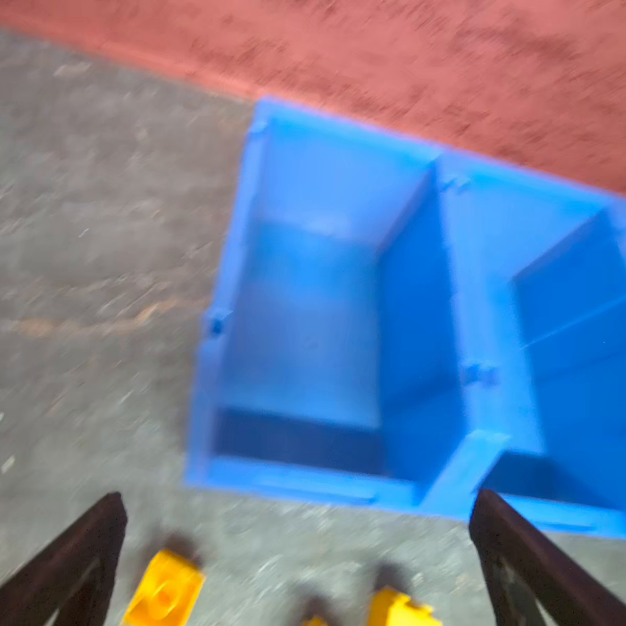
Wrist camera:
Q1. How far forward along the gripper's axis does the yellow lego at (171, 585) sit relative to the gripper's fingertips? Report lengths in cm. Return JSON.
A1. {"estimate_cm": 6}

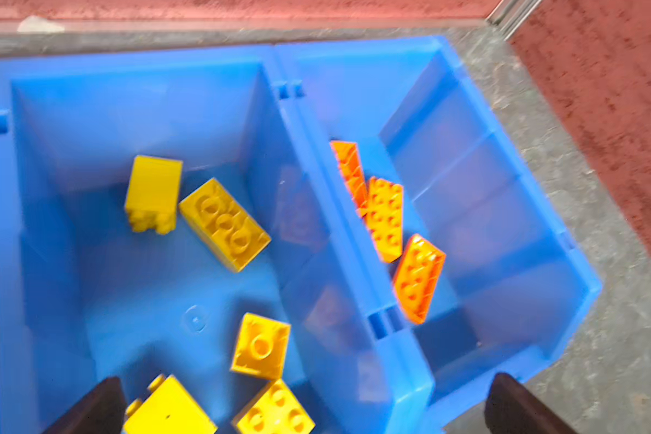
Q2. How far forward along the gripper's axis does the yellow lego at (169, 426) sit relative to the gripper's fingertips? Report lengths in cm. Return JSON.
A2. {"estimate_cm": 6}

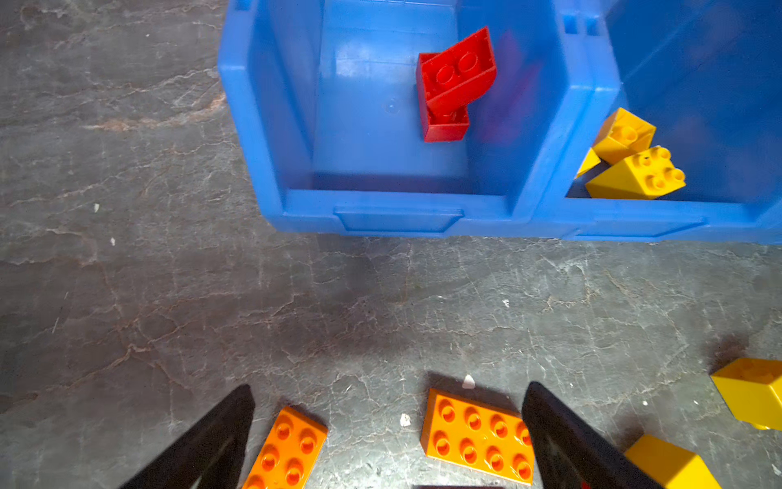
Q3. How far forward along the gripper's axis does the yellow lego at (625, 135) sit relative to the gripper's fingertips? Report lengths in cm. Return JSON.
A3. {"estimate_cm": 17}

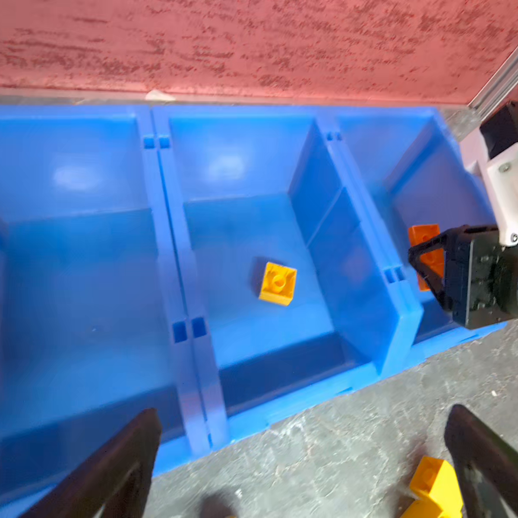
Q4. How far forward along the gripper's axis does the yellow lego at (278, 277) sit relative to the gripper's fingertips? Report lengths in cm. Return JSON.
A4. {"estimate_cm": 19}

